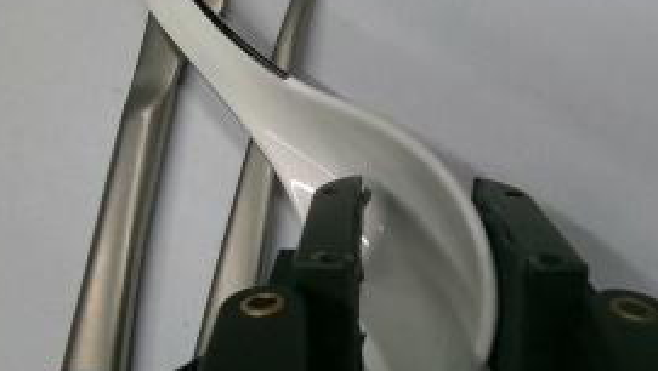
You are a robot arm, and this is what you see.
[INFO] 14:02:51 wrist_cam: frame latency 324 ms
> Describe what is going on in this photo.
A black two-fingered gripper is positioned with its jaws on either side of the bowl of a white, glossy spoon. The spoon lies across two metal handles on a plain, pale surface. The ends of the metal pieces are out of view.
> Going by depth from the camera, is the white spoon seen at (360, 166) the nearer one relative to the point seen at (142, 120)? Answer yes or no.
Yes
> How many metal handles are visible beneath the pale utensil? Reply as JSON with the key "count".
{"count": 2}
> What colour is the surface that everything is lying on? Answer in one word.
Grey
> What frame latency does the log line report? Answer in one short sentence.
The log line reports a frame latency of 324 ms.
